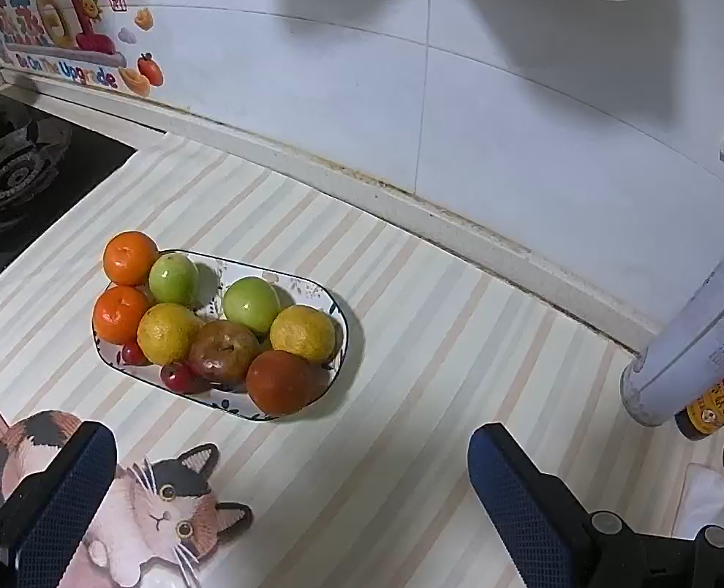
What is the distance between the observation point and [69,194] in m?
0.582

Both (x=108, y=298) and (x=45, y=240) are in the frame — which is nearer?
(x=108, y=298)

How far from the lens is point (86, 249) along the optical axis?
0.521m

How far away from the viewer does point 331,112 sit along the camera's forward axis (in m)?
0.482

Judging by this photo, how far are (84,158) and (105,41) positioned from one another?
0.682 feet

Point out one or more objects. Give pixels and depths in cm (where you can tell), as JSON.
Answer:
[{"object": "cat-shaped mat", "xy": [162, 513], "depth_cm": 34.6}, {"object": "brownish apple", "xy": [222, 354], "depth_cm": 37.3}, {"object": "oval patterned plate", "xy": [330, 308], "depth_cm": 44.6}, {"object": "metal can", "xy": [711, 323]}]

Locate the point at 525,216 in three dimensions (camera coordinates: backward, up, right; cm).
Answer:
(-44.3, 7.8, 17.0)

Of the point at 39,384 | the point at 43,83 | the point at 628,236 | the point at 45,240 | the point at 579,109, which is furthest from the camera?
the point at 43,83

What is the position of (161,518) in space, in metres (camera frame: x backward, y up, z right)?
(-0.343, -0.204, -0.173)

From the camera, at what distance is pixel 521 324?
1.549 feet

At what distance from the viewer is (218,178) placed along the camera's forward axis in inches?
23.40

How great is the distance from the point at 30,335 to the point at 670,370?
69.8cm

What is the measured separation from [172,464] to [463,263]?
377 millimetres

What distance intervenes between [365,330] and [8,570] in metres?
0.418

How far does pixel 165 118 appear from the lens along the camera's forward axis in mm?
643

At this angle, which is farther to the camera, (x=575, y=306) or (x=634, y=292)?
(x=575, y=306)

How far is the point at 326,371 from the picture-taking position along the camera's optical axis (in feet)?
1.348

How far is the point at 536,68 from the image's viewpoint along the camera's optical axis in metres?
0.318
